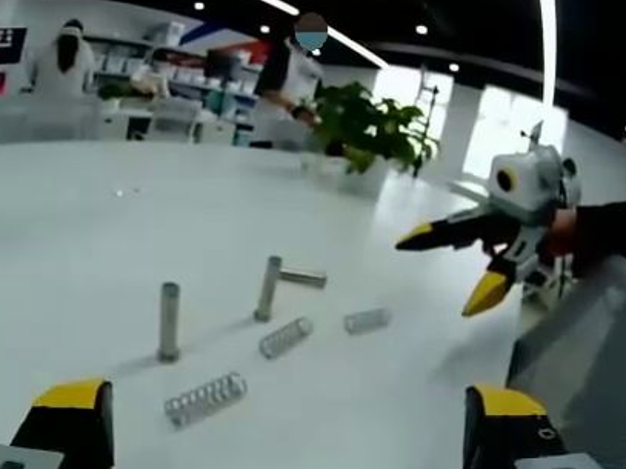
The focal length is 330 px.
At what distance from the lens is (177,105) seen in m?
2.82

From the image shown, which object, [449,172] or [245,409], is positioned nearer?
[245,409]

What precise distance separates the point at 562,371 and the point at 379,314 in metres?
0.21

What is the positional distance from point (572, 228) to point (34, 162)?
991 millimetres

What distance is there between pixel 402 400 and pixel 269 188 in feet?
2.02

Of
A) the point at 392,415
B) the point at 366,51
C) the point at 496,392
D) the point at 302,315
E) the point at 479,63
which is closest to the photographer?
the point at 496,392

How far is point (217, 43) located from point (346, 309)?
568.1 cm

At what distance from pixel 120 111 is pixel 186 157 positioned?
2400 mm

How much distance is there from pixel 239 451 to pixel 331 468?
5.4 cm

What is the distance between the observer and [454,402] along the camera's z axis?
225 millimetres

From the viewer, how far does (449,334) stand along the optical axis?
32.8 cm

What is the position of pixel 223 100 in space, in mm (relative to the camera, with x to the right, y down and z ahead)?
(-1364, -2082, 4624)

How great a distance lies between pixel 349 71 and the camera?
5.55 meters

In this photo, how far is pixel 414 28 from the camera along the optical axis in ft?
12.86

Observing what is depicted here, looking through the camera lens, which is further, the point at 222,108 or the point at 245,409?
the point at 222,108

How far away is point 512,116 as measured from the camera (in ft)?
13.26

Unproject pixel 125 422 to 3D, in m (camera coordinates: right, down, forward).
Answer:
(-0.106, 0.108, 0.141)

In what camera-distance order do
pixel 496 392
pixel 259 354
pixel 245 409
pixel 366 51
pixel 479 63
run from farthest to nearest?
pixel 366 51 > pixel 479 63 > pixel 259 354 > pixel 245 409 > pixel 496 392

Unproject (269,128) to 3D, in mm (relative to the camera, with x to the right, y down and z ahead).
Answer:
(-228, -572, 1681)

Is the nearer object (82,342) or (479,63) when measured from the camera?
(82,342)

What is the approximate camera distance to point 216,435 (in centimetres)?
15.6

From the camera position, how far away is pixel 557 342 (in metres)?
0.28

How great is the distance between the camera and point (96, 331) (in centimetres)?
19.8
